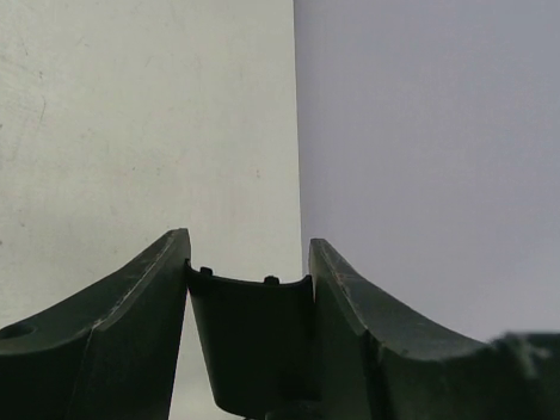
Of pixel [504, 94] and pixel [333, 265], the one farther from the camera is pixel [504, 94].
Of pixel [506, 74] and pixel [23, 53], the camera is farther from pixel [506, 74].
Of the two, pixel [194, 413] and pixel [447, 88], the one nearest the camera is pixel [194, 413].
